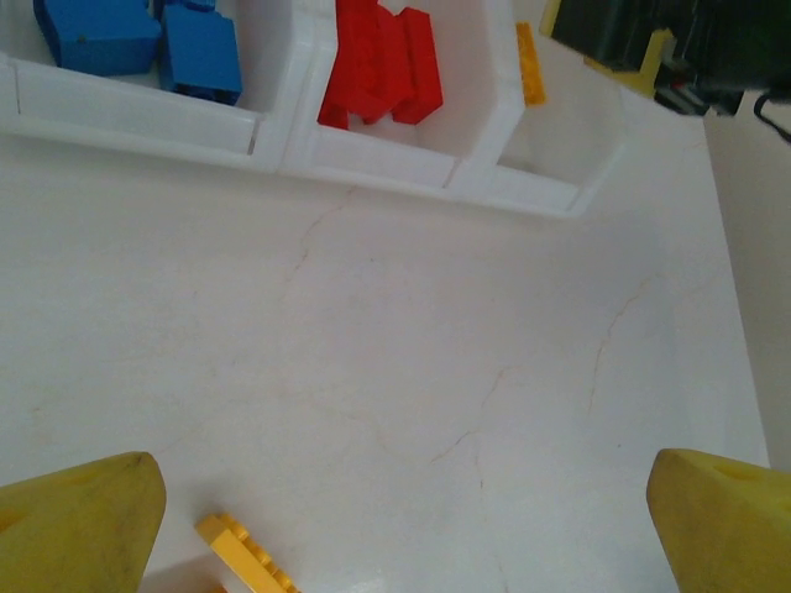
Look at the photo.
**What would it take, sideways and vertically, for the arm to point at the block at (103, 37) (cm)?**
left 12.8 centimetres, up 8.2 centimetres

